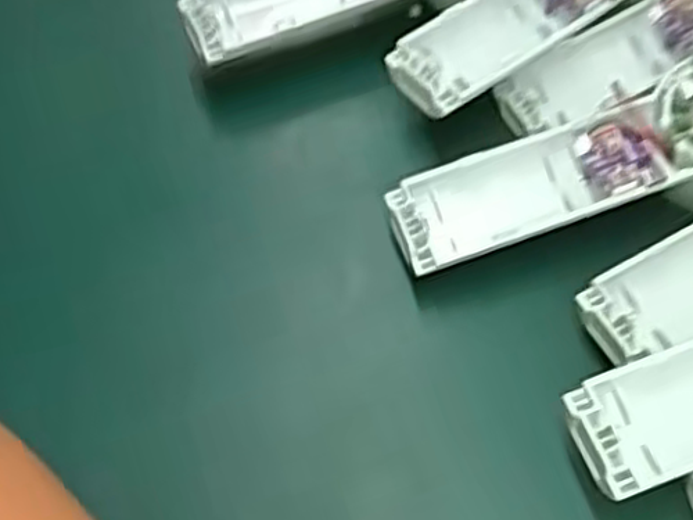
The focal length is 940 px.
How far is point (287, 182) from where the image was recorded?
1.424ft

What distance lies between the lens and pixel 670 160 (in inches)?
14.71

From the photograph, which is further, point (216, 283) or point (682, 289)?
point (216, 283)

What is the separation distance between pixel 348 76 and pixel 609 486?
0.773 feet

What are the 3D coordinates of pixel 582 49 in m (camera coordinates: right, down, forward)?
(0.106, -0.095, 0.420)

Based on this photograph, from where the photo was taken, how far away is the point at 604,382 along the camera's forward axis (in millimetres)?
314

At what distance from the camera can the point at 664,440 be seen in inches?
12.22

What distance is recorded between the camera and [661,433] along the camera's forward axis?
0.312m

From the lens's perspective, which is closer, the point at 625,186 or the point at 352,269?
the point at 625,186

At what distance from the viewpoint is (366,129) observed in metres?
0.438

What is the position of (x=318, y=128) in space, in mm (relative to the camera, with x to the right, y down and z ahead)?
(-13, -61, 442)

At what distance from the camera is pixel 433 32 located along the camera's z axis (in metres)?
0.416

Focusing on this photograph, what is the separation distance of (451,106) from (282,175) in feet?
0.289

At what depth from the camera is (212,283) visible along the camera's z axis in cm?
41.4

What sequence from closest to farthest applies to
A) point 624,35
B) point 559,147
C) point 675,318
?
point 675,318
point 559,147
point 624,35

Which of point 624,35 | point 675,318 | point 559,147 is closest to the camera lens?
point 675,318

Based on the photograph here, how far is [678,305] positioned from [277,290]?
165mm

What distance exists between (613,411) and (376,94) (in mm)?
197

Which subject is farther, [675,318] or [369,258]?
[369,258]

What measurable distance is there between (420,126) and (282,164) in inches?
2.59

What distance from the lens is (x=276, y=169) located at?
437mm

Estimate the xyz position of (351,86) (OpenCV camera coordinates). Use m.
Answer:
(0.003, -0.081, 0.447)

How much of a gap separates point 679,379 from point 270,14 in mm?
245
